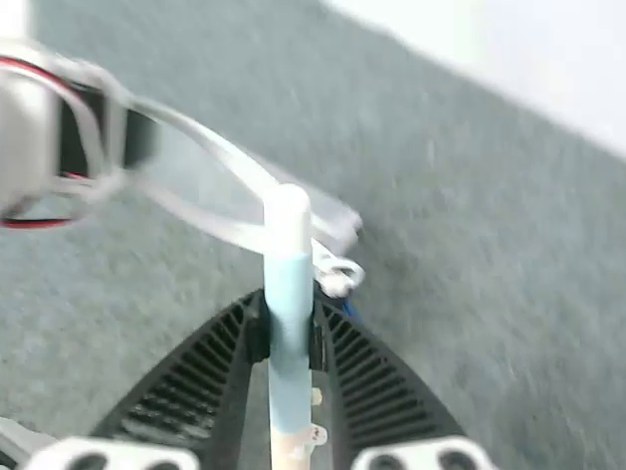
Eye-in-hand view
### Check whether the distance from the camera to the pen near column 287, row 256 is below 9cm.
no

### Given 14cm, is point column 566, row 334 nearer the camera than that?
no

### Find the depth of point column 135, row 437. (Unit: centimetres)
about 7.9cm

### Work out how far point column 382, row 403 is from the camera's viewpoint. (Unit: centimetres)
about 9.2cm

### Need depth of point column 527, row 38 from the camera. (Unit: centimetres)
about 40.9cm

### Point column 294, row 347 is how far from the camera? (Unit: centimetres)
about 12.6cm

